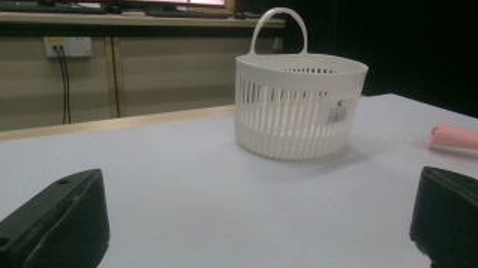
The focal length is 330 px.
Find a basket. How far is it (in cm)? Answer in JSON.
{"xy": [297, 89], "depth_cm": 32.4}
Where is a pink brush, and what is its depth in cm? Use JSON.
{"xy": [454, 136], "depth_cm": 39.9}
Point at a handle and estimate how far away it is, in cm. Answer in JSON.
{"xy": [276, 11], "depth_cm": 38.6}
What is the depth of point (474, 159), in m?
0.400
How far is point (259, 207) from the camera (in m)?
0.283
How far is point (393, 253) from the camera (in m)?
0.240
